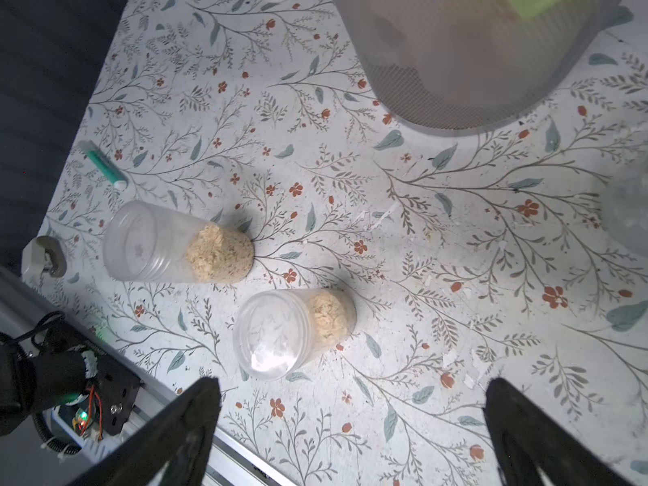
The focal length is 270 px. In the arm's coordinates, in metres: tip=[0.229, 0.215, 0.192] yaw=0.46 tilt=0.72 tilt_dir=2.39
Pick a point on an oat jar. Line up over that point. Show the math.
Oat jar: at (162, 245)
Spot straight below the gripper: (410, 334)
Error right in the image ~ -0.185 m
Error up in the image ~ 0.068 m
Image right, in the arm's axes = (cos(yaw), sin(yaw)) = (cos(0.46), sin(0.46)) = (0.896, 0.444)
Image up, in the arm's axes = (-sin(yaw), cos(yaw)) = (-0.444, 0.896)
Move = error right * image right + error up * image up = -0.185 * (0.896, 0.444) + 0.068 * (-0.444, 0.896) = (-0.196, -0.021) m
New position = tip + move = (0.229, 0.215) + (-0.196, -0.021) = (0.033, 0.194) m
Length of the move = sqrt((-0.196)**2 + (-0.021)**2) = 0.197 m
Lined up before the move (within 0.02 m)? 0.197 >= 0.02, so no
